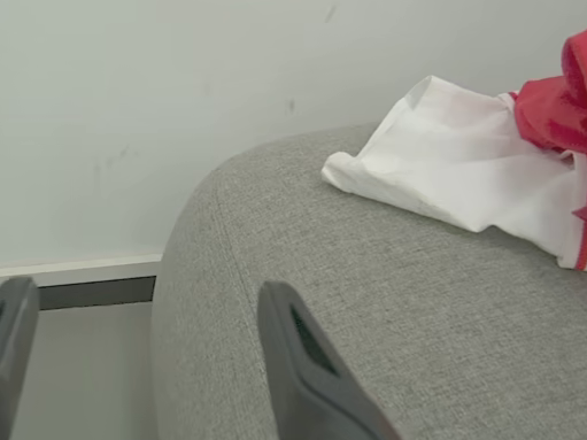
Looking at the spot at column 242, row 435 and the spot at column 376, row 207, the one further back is the spot at column 376, row 207.
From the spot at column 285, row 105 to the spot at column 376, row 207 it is 353 mm.
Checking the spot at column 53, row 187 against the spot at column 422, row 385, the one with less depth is the spot at column 422, row 385.
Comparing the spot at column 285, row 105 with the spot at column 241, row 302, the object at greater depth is the spot at column 285, row 105.
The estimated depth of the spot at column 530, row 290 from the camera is 236 mm.
